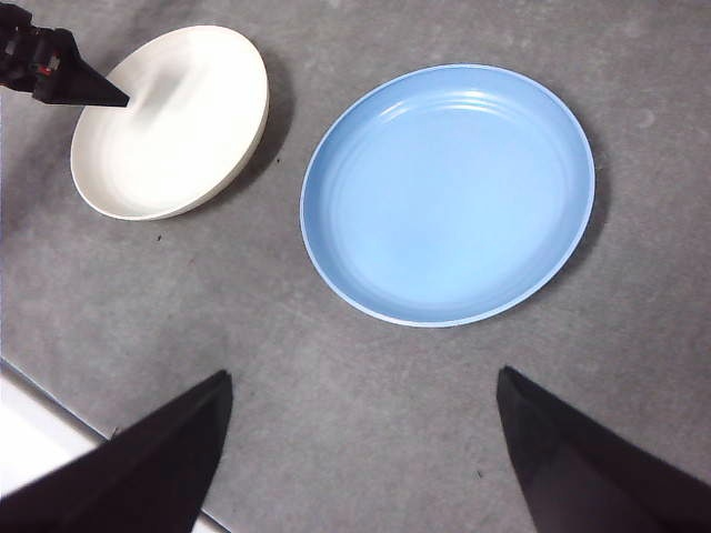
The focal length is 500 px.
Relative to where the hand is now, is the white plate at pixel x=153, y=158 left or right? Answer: Left, that's it.
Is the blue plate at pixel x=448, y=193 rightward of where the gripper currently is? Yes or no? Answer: Yes
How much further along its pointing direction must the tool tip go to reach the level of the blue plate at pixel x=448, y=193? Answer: Looks like 250 millimetres.
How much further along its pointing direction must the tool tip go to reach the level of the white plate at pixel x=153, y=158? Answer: 356 millimetres.
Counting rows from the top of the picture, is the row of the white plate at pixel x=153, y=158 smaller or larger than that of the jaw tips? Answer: The row number is smaller for the white plate at pixel x=153, y=158.
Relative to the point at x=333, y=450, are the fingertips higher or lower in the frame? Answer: In the frame, the fingertips appear higher than the point at x=333, y=450.
